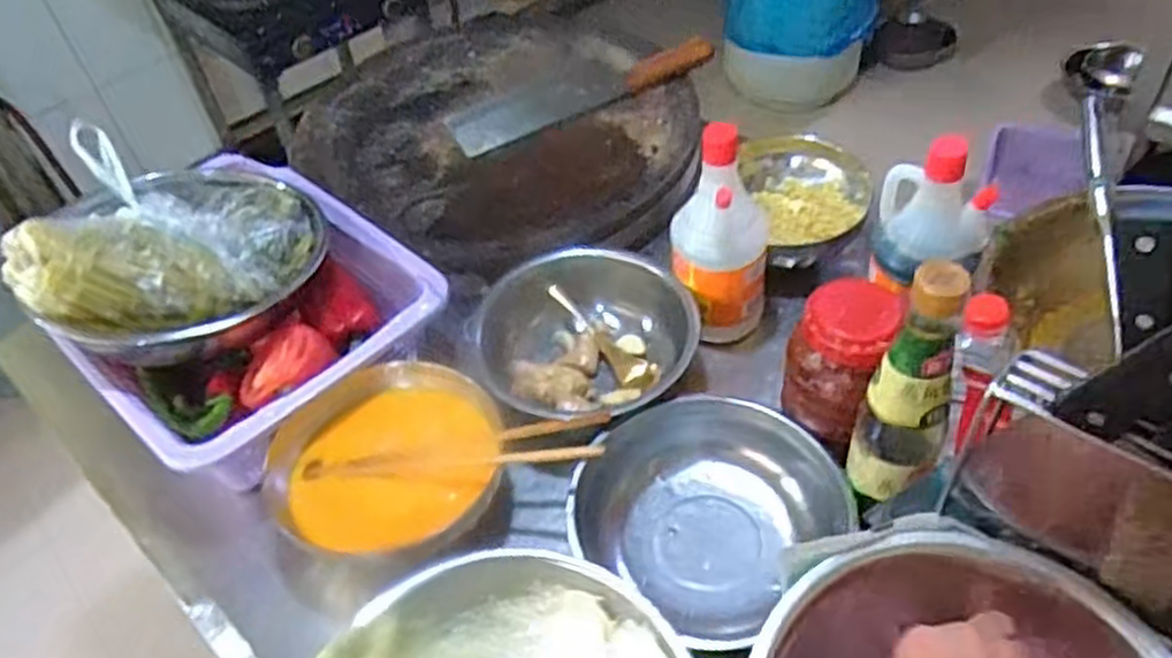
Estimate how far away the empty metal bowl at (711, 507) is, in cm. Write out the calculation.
Opposite edges: (594, 440), (782, 591)
Actual size ≈ 19.5 cm
Size in the image = √((782 − 594)² + (591 − 440)²) = 241 px
Focal length ≈ 840 px
Depth = focal length × actual size / size in the image = 840 × 19.5 / 241 = 68.0 cm
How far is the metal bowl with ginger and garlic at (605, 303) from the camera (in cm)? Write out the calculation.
Opposite edges: (474, 332), (701, 332)
Actual size ≈ 21.1 cm
Size in the image = 701 − 474 = 227 px
Depth = focal length × actual size / size in the image = 840 × 21.1 / 227 = 78.1 cm
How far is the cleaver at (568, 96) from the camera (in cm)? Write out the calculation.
Opposite edges: (454, 140), (707, 40)
Actual size ≈ 33.7 cm
Size in the image = √((707 − 454)² + (140 − 40)²) = 272 px
Depth = focal length × actual size / size in the image = 840 × 33.7 / 272 = 104.1 cm
